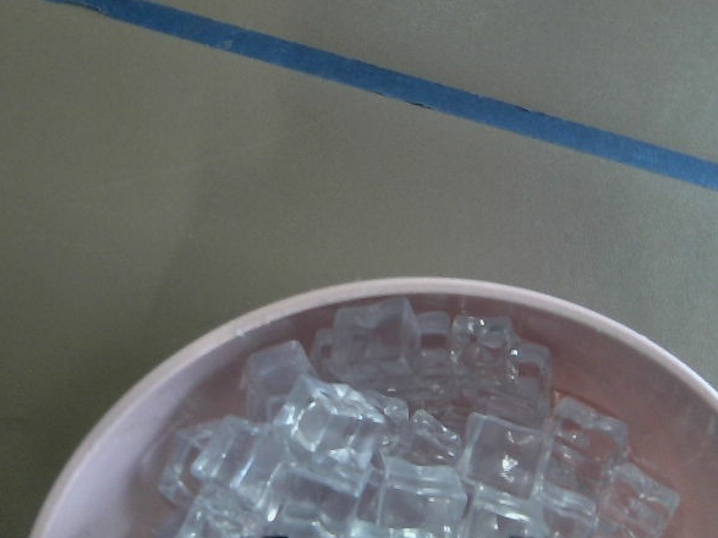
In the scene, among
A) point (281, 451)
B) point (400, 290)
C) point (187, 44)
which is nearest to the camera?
point (400, 290)

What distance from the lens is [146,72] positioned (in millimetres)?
217

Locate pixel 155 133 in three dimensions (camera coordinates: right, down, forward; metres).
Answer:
(-0.080, -0.053, 0.219)

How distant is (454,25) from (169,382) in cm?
16.8

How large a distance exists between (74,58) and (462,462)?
20.6 cm

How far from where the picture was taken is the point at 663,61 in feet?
0.720

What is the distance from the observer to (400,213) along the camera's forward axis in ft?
0.737

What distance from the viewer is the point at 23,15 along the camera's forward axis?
0.213 meters

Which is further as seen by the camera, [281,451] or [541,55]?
[541,55]

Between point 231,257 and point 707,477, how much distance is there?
6.85 inches

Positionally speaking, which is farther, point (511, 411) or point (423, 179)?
point (423, 179)

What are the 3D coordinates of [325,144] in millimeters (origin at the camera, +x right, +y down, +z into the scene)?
(-13, -49, 221)

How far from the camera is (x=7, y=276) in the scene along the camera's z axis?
0.225m

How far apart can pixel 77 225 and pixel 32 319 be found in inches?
1.70

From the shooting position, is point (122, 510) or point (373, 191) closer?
point (122, 510)

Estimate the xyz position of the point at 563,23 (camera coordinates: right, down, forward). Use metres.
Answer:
(0.079, -0.095, 0.217)

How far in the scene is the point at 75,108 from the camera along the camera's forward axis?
0.218 meters

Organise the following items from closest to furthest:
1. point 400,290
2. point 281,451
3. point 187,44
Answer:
1. point 400,290
2. point 281,451
3. point 187,44

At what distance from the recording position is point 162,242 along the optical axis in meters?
0.224

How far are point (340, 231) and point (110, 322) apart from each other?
0.328ft

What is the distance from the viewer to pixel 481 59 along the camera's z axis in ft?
0.716

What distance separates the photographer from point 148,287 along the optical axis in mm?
226

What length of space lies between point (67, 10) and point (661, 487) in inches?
10.63
